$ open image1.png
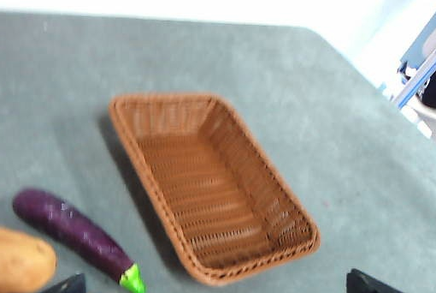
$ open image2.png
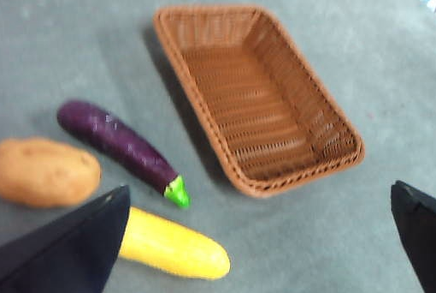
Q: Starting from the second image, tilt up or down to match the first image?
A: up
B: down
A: A
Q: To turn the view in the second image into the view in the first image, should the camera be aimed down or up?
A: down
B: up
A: B
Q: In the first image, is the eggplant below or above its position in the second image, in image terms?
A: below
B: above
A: A
